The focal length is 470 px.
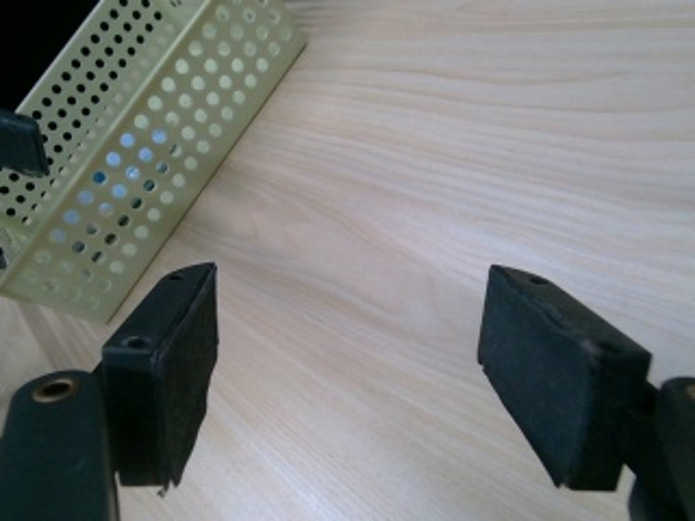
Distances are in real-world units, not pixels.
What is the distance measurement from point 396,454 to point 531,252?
0.101 metres

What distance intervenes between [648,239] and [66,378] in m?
0.197

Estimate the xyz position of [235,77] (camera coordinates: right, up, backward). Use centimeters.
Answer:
(-8.0, 13.1, -33.0)

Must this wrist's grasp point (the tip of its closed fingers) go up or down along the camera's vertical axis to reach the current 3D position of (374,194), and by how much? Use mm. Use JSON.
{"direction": "up", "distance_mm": 43}

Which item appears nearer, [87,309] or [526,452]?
[526,452]

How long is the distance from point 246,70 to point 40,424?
32.4 cm

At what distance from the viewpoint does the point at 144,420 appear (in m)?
0.064

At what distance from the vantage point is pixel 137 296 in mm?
328

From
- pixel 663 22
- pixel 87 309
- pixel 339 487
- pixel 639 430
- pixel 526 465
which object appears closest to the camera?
pixel 639 430

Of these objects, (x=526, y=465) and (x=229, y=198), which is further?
(x=229, y=198)

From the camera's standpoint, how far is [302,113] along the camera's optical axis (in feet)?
1.080

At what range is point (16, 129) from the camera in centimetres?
17.7

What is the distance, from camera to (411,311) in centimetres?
22.0

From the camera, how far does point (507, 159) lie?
23.1 cm

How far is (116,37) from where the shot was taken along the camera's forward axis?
0.452m

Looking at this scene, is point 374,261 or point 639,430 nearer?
point 639,430

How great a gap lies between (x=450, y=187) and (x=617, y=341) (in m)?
0.175

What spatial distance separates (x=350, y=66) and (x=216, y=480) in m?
0.270

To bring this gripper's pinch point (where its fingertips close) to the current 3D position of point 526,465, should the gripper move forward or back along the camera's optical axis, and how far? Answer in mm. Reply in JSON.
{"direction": "forward", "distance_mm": 59}

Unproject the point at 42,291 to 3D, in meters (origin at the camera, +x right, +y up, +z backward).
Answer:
(-0.195, -0.020, -0.284)

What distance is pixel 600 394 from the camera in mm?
69

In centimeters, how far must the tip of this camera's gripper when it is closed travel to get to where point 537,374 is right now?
4.7

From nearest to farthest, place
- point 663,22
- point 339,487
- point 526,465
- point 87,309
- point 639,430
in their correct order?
1. point 639,430
2. point 526,465
3. point 339,487
4. point 663,22
5. point 87,309

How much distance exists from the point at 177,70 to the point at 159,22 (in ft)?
0.699

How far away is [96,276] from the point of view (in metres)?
0.308

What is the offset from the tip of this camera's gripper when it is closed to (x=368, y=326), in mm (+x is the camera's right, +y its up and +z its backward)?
(11, -25, -114)

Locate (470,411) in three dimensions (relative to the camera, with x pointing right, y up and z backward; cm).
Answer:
(4.7, -5.9, -18.9)
